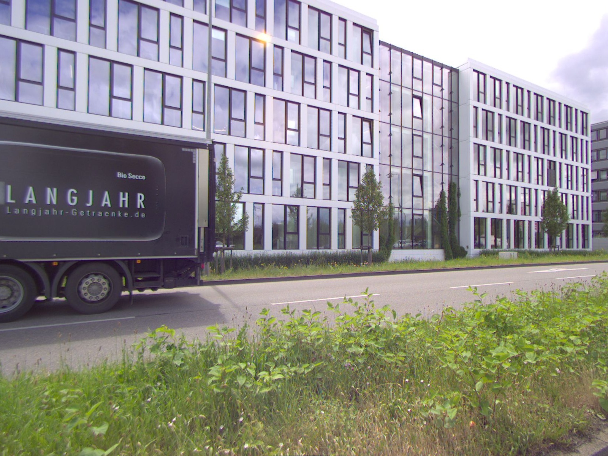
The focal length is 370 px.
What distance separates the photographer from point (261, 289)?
376 inches

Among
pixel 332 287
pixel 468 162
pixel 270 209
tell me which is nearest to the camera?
pixel 332 287

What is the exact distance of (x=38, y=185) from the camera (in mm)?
6527

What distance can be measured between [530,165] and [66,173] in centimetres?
4637

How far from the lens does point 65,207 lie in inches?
265

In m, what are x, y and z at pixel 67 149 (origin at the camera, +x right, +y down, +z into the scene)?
(-4.22, -1.34, 6.76)

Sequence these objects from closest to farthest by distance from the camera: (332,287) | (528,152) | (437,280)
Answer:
(332,287), (437,280), (528,152)

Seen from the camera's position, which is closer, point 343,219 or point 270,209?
point 270,209

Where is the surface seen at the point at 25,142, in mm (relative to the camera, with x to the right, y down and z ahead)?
(-4669, -1376, 6385)

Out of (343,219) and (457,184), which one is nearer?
(343,219)

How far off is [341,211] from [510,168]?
22572 millimetres

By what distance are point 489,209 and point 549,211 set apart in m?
5.32

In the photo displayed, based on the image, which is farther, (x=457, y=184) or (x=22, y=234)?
(x=457, y=184)

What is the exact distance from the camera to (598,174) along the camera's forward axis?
62611 millimetres

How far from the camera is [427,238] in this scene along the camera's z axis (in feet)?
115

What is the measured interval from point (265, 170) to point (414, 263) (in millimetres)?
13132

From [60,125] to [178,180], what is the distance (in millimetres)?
2163

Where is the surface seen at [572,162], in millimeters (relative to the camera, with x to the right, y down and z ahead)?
(34052, -7973, 46739)

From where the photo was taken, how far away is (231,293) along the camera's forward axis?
8901 millimetres

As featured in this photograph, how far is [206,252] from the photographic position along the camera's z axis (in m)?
8.06

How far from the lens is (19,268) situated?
698 centimetres

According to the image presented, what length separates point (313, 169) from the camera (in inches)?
1070

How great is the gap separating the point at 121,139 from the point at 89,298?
11.4ft
